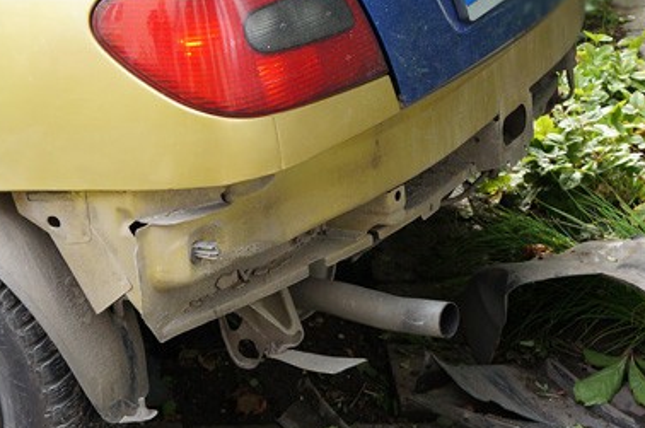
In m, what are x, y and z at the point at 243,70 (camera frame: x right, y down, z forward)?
(-0.13, -0.23, 2.12)

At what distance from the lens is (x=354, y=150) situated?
7.77 ft

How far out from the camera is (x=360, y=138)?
2.37 m

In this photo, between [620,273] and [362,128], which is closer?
[362,128]

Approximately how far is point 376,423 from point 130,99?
4.36 feet

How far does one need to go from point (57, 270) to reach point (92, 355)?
0.17 m

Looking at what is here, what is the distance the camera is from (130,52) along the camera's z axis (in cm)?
211

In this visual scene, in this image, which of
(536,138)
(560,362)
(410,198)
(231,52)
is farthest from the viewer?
(536,138)

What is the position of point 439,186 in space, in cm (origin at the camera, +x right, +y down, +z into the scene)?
(24, -6, 268)

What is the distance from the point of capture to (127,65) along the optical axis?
211cm

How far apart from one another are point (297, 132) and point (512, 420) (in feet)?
3.78

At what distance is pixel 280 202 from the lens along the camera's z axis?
229 centimetres

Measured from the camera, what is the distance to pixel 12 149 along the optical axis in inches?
87.2

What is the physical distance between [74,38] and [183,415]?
4.51 ft

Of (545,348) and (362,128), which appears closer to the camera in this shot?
(362,128)

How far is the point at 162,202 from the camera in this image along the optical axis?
222 centimetres

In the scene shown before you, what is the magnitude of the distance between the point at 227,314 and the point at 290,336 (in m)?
0.13

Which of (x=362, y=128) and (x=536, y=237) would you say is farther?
(x=536, y=237)

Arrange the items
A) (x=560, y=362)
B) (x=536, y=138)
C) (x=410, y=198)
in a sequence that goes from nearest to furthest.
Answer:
(x=410, y=198)
(x=560, y=362)
(x=536, y=138)

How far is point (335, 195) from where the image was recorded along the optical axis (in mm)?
2367

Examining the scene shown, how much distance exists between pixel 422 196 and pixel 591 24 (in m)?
2.69

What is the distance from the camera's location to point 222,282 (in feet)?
7.81

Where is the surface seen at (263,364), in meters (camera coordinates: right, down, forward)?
(-0.15, 0.39, 3.39)
